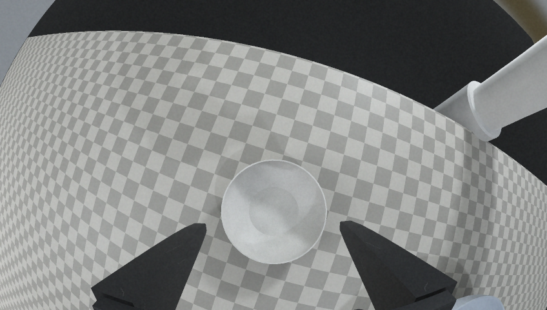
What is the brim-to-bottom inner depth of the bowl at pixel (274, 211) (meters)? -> Around 0.02 m.
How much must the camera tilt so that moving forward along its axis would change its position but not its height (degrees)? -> Around 76°.
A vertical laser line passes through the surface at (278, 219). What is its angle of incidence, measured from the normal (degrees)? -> Around 0°.
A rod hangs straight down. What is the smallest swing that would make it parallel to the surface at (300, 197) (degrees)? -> Around 62°.
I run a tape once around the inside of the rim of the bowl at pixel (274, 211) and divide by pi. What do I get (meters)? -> Around 0.08 m.
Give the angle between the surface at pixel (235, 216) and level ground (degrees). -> Around 38°.
